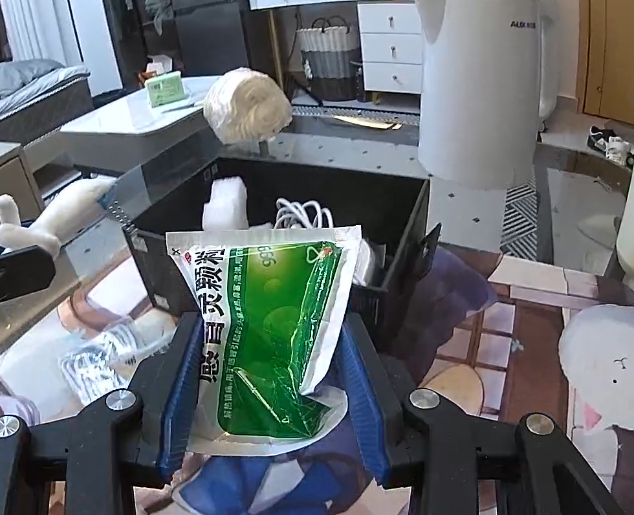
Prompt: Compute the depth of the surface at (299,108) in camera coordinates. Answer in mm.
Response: 2165 millimetres.

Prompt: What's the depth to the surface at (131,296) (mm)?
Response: 294 millimetres.

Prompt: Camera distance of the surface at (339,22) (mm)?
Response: 1956 millimetres.

